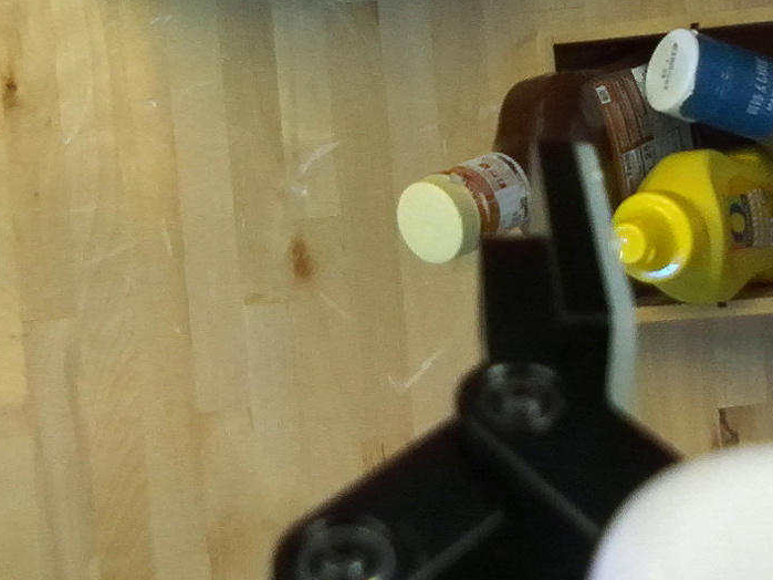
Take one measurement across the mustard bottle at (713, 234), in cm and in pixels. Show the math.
Actual size ≈ 7.1 cm
Edge pixels: (683, 152), (736, 294)
Size in the image = √((736 − 683)² + (294 − 152)²) = 152 px
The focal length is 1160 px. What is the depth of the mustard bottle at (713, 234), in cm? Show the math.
Depth = focal length × actual size ÷ size in the image = 1160 × 7.1 ÷ 152 = 54.2 cm
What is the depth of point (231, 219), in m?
0.61
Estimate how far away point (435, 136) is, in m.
0.63
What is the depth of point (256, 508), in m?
0.62
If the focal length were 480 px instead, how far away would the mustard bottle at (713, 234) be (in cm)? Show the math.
Depth = focal length × actual size ÷ size in the image = 480 × 7.1 ÷ 152 = 22.4 cm
